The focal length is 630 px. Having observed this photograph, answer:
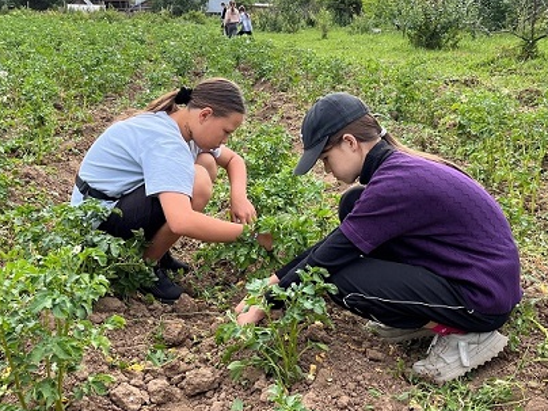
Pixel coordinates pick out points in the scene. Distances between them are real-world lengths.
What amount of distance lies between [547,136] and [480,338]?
3.09 m

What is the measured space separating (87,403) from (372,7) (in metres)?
25.8

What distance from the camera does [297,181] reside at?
3.70 meters

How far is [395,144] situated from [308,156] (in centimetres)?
40

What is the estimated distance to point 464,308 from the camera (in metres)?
2.58

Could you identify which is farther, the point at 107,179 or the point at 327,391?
the point at 107,179

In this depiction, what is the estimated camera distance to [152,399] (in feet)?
8.45

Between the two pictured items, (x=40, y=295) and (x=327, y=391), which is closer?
(x=40, y=295)

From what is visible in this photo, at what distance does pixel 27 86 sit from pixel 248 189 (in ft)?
14.6

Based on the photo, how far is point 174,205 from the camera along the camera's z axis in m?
2.87

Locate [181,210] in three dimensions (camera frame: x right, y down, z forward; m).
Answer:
(-0.42, 0.02, 2.87)

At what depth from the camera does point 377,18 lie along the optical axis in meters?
25.6

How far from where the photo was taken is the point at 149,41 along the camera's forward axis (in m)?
19.9

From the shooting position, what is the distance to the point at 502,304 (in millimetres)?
2581

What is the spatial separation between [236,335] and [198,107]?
122 centimetres

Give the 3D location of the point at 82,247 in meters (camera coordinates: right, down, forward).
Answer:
(-0.88, 0.19, 2.87)

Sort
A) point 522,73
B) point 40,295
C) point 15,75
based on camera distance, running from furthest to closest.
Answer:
point 522,73, point 15,75, point 40,295

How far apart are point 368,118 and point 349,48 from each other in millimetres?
15952

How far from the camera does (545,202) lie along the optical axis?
4.81 meters

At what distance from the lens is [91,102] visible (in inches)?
343

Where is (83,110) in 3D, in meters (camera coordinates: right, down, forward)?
(-2.40, -1.20, 7.89)

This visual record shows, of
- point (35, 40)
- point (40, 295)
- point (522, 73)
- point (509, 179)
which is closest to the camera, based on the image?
point (40, 295)

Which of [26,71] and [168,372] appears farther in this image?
[26,71]
